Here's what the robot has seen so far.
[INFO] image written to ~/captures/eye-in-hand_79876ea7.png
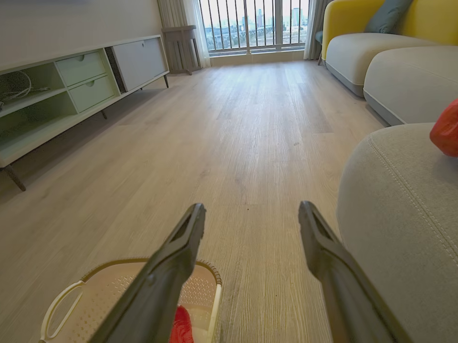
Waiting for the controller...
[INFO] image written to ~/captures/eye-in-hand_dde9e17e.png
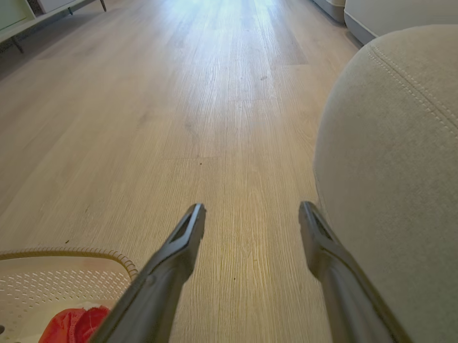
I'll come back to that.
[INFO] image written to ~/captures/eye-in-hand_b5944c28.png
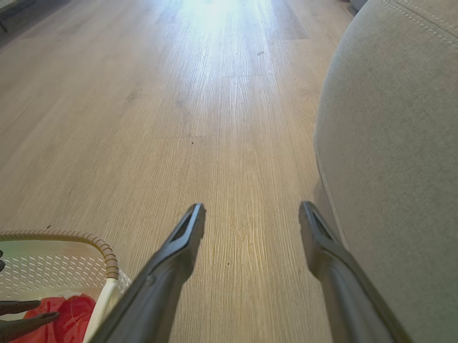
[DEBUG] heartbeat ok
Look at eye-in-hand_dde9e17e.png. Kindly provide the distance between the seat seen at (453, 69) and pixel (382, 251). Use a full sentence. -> From the seat seen at (453, 69) to pixel (382, 251) it is 0.173 m.
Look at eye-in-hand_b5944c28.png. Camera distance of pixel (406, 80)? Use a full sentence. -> Relative to the camera, pixel (406, 80) sits at a depth of 0.168 m.
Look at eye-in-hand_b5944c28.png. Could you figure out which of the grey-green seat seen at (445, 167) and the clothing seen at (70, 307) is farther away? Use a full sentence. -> For the grey-green seat seen at (445, 167) versus the clothing seen at (70, 307), the deeper object is the clothing.
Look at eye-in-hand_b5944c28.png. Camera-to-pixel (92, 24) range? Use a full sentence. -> Looking through the camera, pixel (92, 24) is about 1.379 m away.
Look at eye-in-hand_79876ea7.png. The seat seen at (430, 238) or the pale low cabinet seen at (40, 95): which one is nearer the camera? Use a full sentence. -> Of the pale low cabinet seen at (40, 95) and the seat seen at (430, 238), the one nearer the lens is the seat.
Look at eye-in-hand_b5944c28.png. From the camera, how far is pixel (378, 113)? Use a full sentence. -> The distance between the camera and pixel (378, 113) comes out to 0.198 m.
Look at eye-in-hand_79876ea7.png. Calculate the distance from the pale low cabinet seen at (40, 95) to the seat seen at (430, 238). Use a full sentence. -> In the real scene, the pale low cabinet seen at (40, 95) and the seat seen at (430, 238) are separated by 1.672 m, point to point.
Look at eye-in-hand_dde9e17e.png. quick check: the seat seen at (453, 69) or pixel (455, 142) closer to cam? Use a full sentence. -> Between pixel (455, 142) and the seat seen at (453, 69), the nearer to the camera turns out to be pixel (455, 142).
